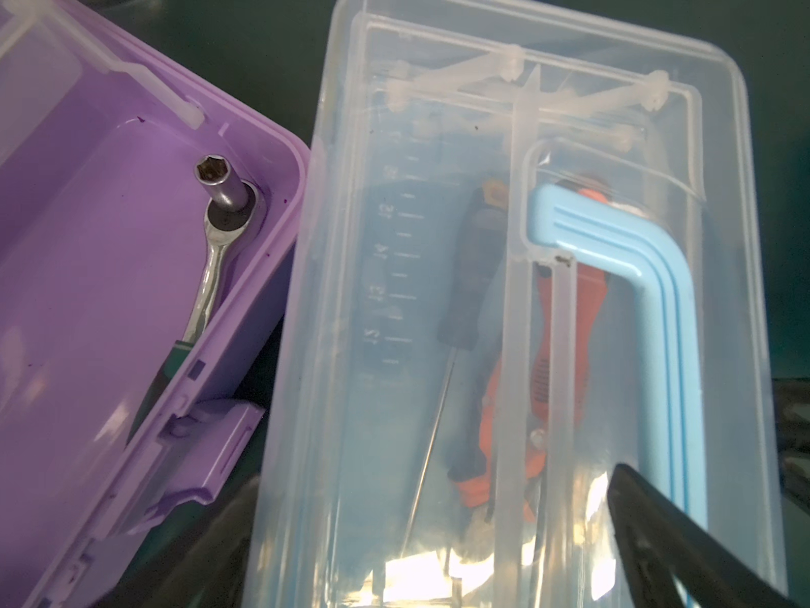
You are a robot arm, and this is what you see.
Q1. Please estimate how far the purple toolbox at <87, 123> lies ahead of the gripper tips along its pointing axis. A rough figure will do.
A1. 0.15 m or so.

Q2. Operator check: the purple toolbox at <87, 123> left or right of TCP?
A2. Left, I think.

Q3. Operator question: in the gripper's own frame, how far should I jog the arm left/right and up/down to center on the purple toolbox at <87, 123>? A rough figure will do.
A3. Move 0.20 m to the left and 0.08 m up.

